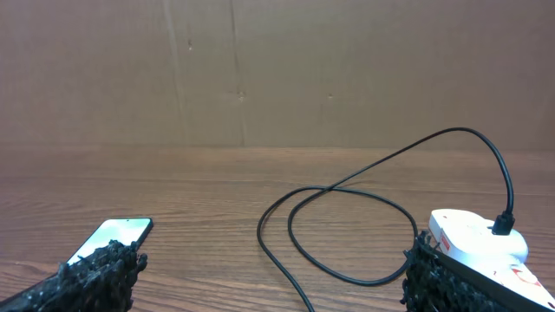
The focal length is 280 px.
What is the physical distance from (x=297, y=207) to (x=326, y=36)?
337 millimetres

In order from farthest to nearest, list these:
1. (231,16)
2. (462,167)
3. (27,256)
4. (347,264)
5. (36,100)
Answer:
(36,100), (231,16), (462,167), (27,256), (347,264)

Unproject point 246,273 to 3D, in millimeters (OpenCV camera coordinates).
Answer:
(-33, 137, 325)

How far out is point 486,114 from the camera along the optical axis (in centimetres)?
55.1

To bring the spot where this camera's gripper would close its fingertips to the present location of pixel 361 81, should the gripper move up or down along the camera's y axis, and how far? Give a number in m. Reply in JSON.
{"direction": "up", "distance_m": 0.181}

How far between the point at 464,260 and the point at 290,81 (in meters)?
0.43

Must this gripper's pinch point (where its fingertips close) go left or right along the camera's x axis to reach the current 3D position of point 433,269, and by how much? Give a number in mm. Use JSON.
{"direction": "right", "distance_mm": 47}

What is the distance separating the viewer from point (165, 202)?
1.543 ft

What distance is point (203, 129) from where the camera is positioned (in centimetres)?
66.6

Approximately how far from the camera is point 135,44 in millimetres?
611

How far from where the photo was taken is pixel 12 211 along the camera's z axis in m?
0.48

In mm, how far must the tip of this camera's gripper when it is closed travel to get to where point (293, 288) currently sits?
235

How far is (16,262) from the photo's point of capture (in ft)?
1.20

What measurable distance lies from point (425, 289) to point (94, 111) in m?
0.80

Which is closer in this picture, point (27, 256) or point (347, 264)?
point (347, 264)

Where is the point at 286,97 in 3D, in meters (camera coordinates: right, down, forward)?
(0.025, -0.122, 0.603)

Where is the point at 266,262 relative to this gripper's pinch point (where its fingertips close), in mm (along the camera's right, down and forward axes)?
(-10, 95, 244)

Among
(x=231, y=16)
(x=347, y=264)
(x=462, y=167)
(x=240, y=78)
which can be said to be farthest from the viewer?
(x=240, y=78)

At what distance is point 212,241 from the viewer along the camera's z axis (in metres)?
0.38

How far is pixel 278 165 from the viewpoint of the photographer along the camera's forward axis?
22.07 inches

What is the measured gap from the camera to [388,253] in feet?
1.11

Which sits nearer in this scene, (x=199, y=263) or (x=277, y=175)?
(x=199, y=263)

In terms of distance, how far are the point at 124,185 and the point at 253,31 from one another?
1.284 ft

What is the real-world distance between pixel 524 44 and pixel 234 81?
0.54m

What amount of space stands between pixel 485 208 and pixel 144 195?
0.54 metres

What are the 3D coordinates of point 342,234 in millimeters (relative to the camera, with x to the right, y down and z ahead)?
(89, 106, 373)
